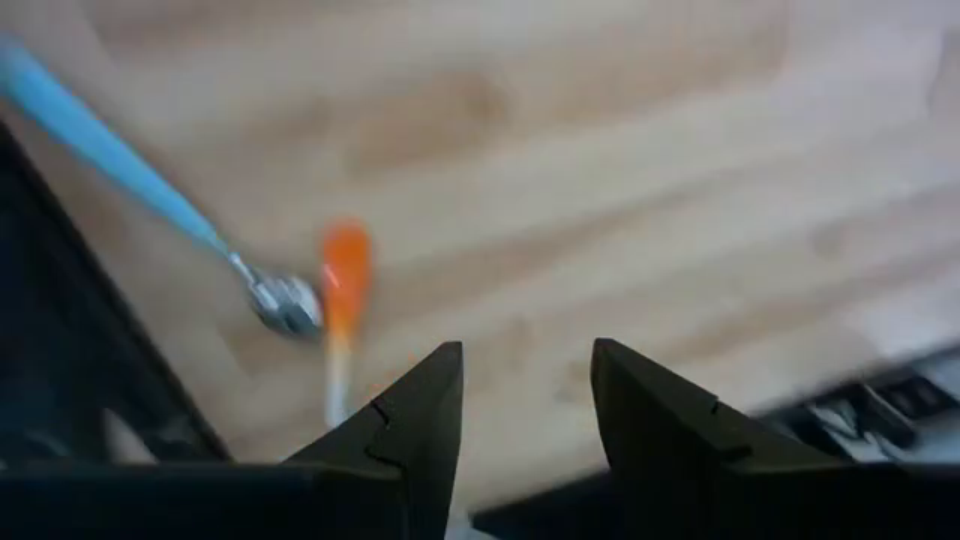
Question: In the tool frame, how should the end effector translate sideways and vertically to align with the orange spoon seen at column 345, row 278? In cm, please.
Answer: 7.5 to the left, 2.4 down

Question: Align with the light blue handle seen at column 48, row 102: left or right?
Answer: left

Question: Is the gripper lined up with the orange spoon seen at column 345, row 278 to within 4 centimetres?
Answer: No.

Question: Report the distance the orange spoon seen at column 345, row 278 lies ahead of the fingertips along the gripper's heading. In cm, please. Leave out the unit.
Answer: 11.6

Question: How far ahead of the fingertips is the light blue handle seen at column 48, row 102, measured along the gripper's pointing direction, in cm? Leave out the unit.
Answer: 8.5

